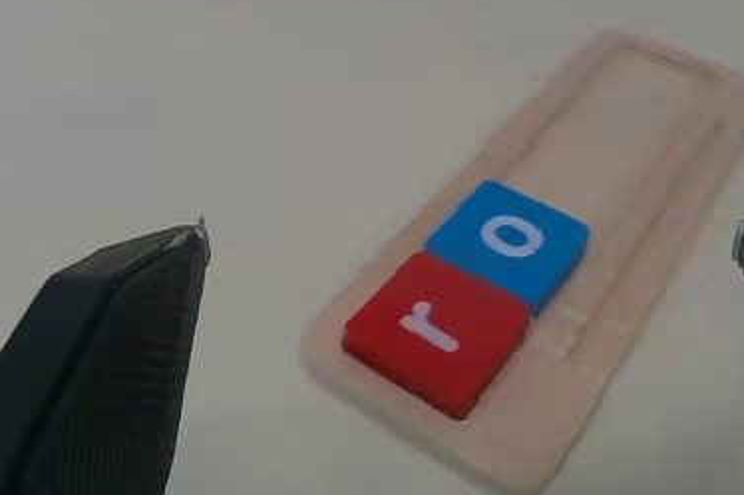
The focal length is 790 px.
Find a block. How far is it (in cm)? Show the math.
Location: (436, 330)
Edge pixels: (380, 290), (498, 369)
Size in the image = sqrt((498 - 380)^2 + (369 - 290)^2) = 142 px
Physical size: about 3.3 cm
Depth = focal length * physical size / size in the image = 790 * 3.3 / 142 = 18.4 cm
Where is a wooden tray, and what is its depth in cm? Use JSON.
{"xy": [631, 138], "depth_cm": 26.0}
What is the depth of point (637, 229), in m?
0.228
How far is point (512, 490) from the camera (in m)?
0.165
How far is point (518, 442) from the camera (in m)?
0.173
